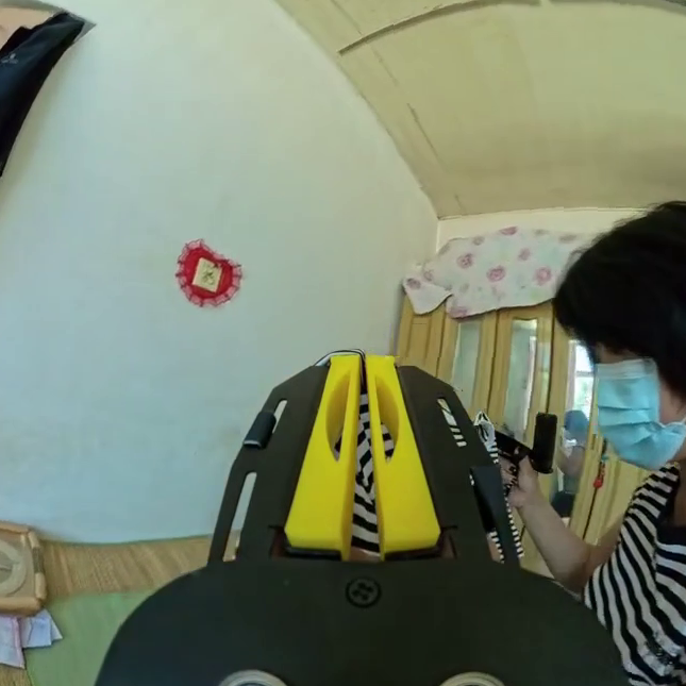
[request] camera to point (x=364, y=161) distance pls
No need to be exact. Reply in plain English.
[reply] Point (x=364, y=161) is at a depth of 1.9 meters.
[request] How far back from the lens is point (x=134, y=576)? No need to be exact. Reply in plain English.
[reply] Point (x=134, y=576) appears at a camera distance of 0.6 meters.
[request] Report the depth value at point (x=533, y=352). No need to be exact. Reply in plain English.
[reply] From the lens, point (x=533, y=352) is about 1.7 meters away.
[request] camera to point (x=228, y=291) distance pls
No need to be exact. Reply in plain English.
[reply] The camera's distance to point (x=228, y=291) comes out to 1.2 meters.
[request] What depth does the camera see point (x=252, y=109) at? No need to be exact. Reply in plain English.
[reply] The picture puts point (x=252, y=109) at a depth of 1.2 meters.
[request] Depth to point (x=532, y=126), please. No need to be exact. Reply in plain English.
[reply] From the viewpoint of this photo, point (x=532, y=126) is 1.6 meters away.
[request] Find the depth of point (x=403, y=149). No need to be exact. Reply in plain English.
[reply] The camera is separated from point (x=403, y=149) by 2.3 meters.
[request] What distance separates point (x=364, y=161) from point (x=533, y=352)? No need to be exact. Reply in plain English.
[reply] The distance of point (x=364, y=161) from point (x=533, y=352) is about 1.7 meters.
